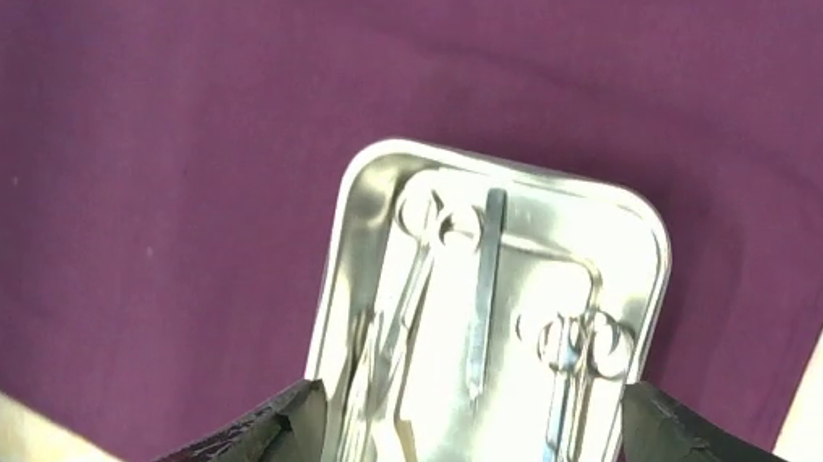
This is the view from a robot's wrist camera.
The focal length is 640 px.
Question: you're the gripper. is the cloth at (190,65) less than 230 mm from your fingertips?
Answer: no

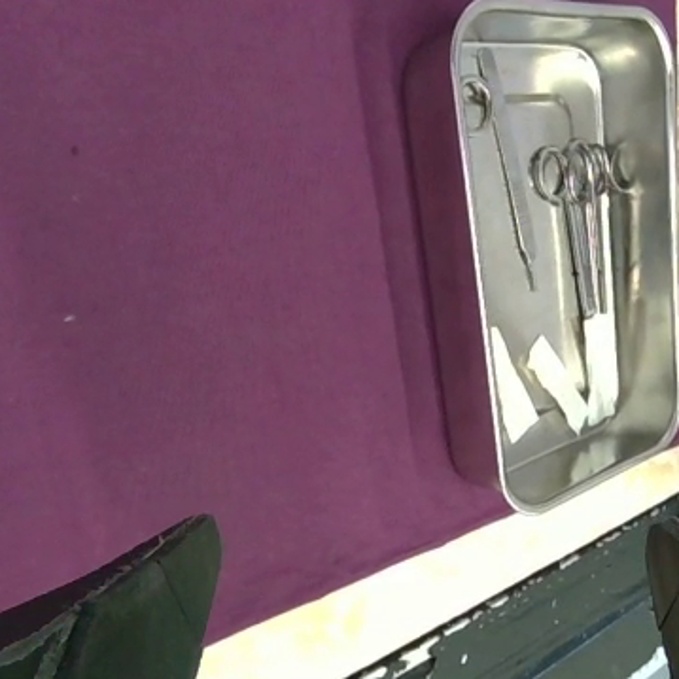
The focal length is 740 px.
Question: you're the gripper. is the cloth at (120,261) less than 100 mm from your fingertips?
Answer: no

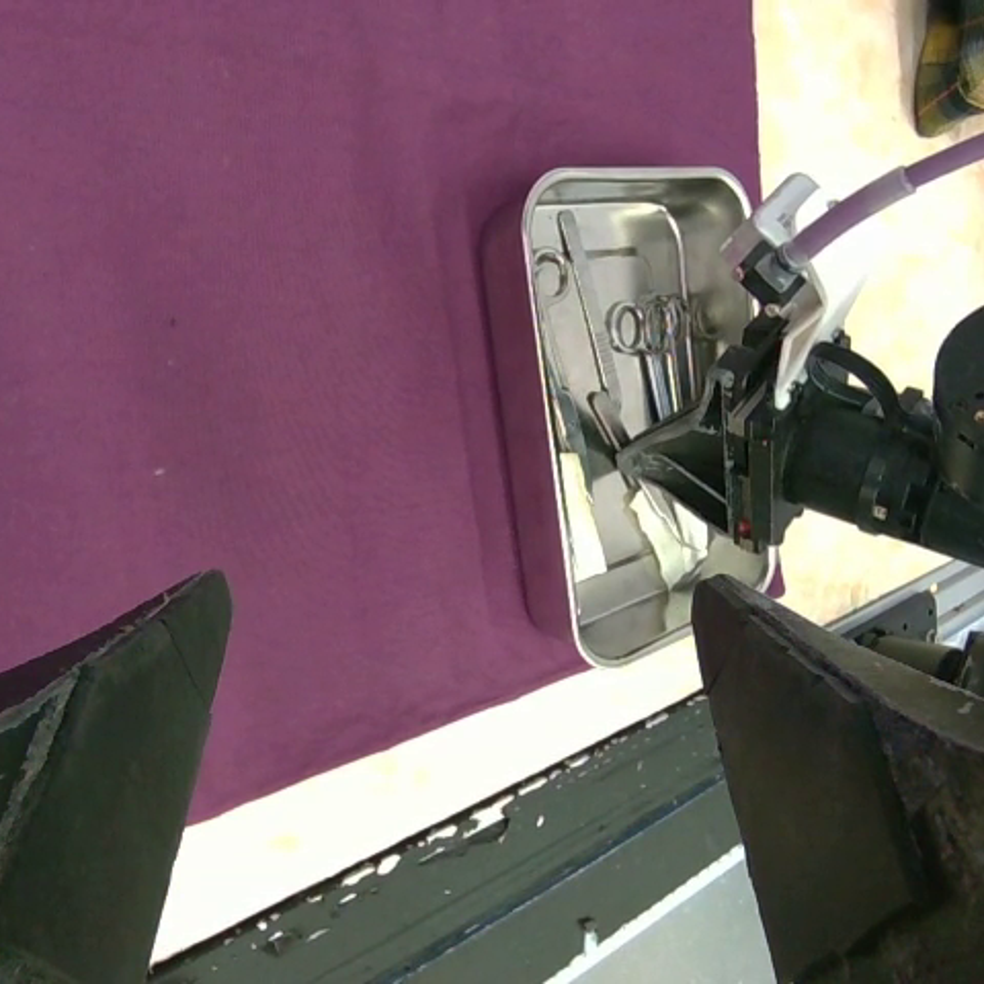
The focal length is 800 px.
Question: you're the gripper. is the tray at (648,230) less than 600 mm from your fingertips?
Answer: yes

